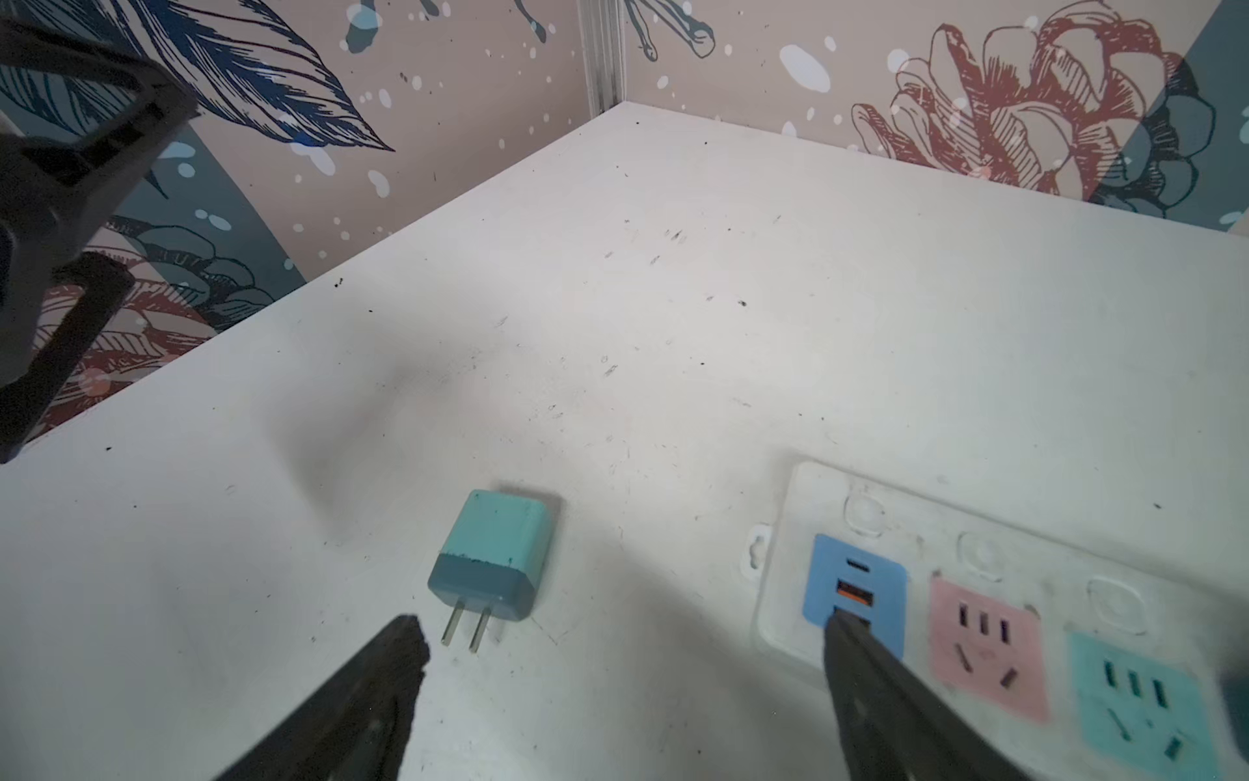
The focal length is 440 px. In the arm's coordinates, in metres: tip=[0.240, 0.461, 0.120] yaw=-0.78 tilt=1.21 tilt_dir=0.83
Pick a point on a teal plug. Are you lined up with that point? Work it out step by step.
Teal plug: at (488, 567)
Going straight down, the gripper lands at: (647, 716)
Gap right in the image ≈ -0.064 m
Gap up in the image ≈ 0.046 m
Image right, in the arm's axes = (cos(yaw), sin(yaw)) = (cos(-0.78), sin(-0.78)) = (0.711, -0.703)
Image up, in the arm's axes = (-sin(yaw), cos(yaw)) = (0.703, 0.711)
Move = gap right * image right + gap up * image up = -0.064 * (0.711, -0.703) + 0.046 * (0.703, 0.711) = (-0.013, 0.078) m
New position = tip + move = (0.240, 0.461) + (-0.013, 0.078) = (0.227, 0.539) m
Distance to move = sqrt((-0.013)^2 + 0.078^2) = 0.079 m
Lined up (within 0.02 m)? 0.079 >= 0.02, so no
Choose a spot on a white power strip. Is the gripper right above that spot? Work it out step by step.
White power strip: at (1142, 641)
Going straight down, the gripper lands at: (647, 716)
Gap right in the image ≈ 0.174 m
Gap up in the image ≈ 0.012 m
Image right, in the arm's axes = (cos(yaw), sin(yaw)) = (cos(-0.78), sin(-0.78)) = (0.711, -0.703)
Image up, in the arm's axes = (-sin(yaw), cos(yaw)) = (0.703, 0.711)
Move = gap right * image right + gap up * image up = 0.174 * (0.711, -0.703) + 0.012 * (0.703, 0.711) = (0.132, -0.114) m
New position = tip + move = (0.240, 0.461) + (0.132, -0.114) = (0.372, 0.347) m
Distance to move = sqrt(0.132^2 + (-0.114)^2) = 0.174 m
Lined up (within 0.02 m)? 0.174 >= 0.02, so no
